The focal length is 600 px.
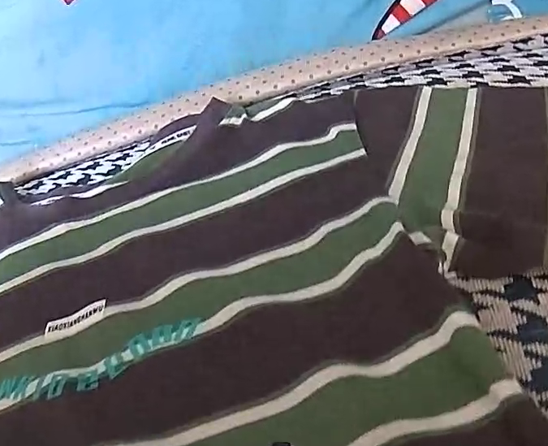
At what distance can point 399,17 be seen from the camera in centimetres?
42.8

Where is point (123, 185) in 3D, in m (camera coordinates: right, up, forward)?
(-0.093, 0.025, 0.367)

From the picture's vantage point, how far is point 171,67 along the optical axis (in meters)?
0.452

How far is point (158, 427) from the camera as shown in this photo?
0.727 feet

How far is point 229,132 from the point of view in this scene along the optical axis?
378mm

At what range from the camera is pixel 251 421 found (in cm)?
20.8

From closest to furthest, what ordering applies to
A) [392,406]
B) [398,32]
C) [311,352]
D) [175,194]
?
[392,406]
[311,352]
[175,194]
[398,32]

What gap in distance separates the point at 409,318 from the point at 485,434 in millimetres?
55

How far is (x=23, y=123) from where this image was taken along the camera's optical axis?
0.472m

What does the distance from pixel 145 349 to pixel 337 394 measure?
0.313 ft

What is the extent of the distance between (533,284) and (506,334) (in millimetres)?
28

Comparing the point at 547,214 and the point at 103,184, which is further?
the point at 103,184

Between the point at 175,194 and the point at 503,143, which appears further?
the point at 175,194

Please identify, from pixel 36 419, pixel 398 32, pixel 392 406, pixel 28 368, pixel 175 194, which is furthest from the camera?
pixel 398 32

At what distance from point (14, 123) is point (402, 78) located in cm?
31.2

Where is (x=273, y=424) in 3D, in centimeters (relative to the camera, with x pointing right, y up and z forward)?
(-0.1, -7.0, 20.4)

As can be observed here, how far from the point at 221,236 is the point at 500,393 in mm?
168

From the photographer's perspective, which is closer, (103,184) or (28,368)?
(28,368)

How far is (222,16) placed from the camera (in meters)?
0.439

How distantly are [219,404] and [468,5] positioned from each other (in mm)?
348

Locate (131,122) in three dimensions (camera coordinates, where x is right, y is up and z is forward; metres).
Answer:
(-0.108, 0.077, 0.445)

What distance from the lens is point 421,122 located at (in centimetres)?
33.0

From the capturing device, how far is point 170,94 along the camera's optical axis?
45.9 cm
